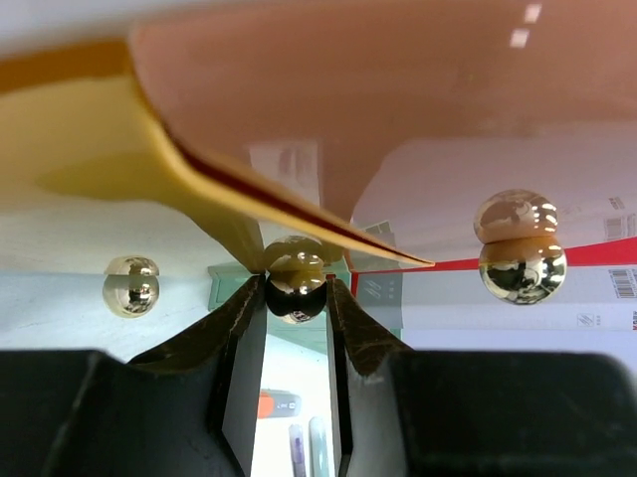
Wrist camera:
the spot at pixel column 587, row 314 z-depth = 0.29 m.
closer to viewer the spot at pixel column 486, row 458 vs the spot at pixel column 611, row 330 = The spot at pixel column 486, row 458.
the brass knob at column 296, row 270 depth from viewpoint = 0.14 m.
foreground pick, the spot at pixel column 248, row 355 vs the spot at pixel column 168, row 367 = The spot at pixel column 168, row 367.
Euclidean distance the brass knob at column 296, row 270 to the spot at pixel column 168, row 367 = 0.07 m.
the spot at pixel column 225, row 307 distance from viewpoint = 0.11 m.
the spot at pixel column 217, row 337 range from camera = 0.09 m.
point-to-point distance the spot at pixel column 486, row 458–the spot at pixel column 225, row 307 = 0.09 m.
